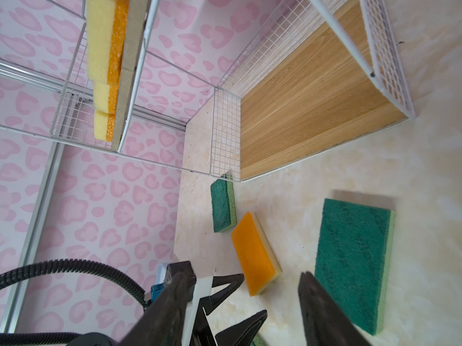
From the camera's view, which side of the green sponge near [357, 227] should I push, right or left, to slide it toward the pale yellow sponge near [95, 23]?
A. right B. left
A

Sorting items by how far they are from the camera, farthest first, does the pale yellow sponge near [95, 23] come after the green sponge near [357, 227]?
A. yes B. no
A

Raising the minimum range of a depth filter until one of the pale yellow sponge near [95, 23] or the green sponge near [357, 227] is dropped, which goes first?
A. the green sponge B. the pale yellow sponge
B

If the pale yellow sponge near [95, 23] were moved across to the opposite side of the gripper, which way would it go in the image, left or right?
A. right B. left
A

